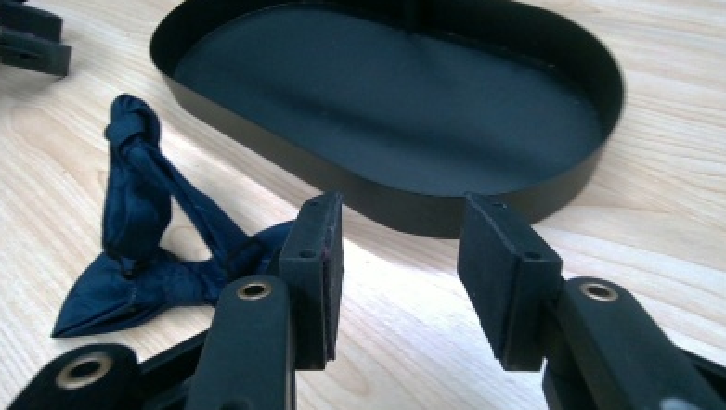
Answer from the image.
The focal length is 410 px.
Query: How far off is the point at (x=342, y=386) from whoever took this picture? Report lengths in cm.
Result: 14.4 cm
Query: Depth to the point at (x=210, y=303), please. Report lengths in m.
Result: 0.170 m
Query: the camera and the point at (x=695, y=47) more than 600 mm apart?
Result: no
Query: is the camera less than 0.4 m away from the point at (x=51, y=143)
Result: yes
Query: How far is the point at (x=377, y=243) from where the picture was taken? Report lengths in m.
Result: 0.181 m
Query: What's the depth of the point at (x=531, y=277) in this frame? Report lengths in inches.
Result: 2.8 in
